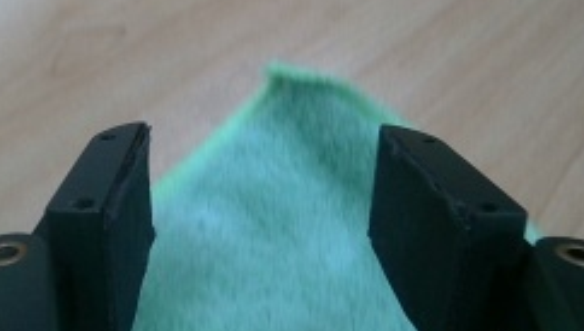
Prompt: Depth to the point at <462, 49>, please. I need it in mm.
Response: about 217 millimetres

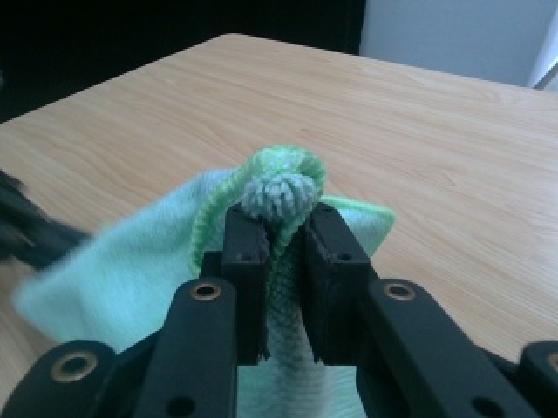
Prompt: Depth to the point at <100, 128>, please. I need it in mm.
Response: about 421 millimetres

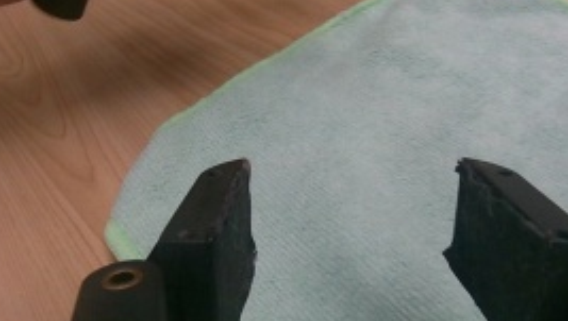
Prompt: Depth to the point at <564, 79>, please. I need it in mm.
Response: about 205 millimetres

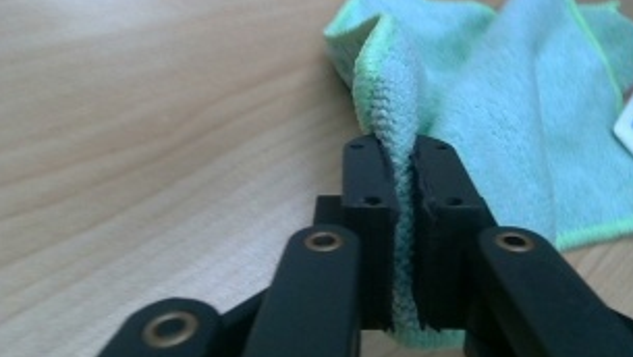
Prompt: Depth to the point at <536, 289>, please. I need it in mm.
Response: about 60 millimetres

